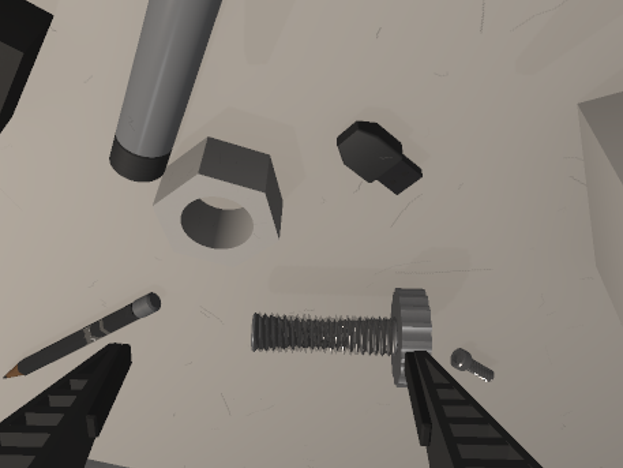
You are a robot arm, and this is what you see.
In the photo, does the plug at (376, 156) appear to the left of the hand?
No.
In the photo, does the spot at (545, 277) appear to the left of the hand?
No.
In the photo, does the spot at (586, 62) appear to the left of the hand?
No.
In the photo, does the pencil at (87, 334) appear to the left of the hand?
Yes.
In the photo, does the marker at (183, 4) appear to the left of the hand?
Yes.
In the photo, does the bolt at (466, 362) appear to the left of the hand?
No.
